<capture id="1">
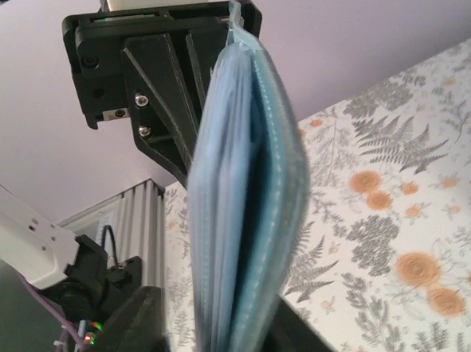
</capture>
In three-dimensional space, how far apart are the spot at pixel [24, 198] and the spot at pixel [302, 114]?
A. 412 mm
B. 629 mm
B. 629 mm
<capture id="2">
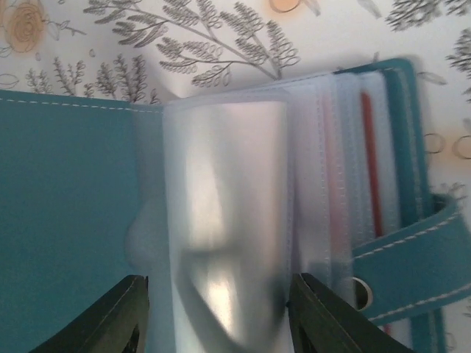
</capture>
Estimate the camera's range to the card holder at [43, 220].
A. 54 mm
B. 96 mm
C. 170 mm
B. 96 mm
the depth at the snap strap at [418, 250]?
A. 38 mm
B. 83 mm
B. 83 mm
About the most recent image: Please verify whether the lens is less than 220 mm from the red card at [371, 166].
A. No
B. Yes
B. Yes
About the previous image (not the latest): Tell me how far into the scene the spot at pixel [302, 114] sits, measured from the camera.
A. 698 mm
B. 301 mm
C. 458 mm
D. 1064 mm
A. 698 mm
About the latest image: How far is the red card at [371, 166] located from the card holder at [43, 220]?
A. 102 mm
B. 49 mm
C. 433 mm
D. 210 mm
A. 102 mm
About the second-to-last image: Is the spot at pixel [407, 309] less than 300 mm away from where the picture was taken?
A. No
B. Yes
A. No
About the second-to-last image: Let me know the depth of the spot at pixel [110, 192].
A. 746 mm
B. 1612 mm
A. 746 mm
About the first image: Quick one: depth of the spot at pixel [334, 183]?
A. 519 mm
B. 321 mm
A. 519 mm
